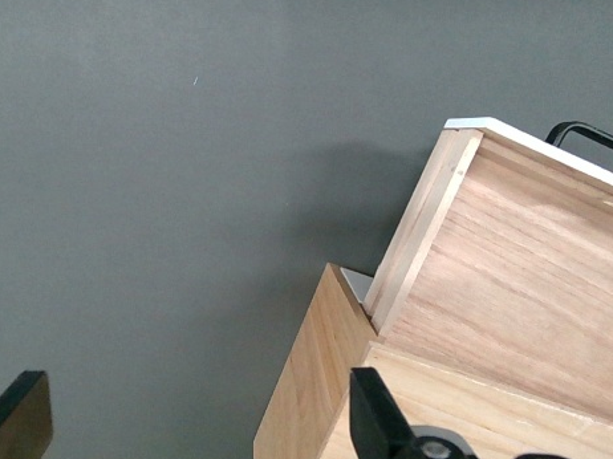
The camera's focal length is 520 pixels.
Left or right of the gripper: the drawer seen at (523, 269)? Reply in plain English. Right, judging by the image.
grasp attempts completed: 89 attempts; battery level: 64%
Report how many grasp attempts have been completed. 89 attempts
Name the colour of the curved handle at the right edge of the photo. Black
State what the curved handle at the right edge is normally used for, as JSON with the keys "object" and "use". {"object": "handle", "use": "gripping to pull something open or push it closed"}
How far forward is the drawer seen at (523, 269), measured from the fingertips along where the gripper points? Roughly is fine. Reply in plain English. 32 cm along the approach axis.
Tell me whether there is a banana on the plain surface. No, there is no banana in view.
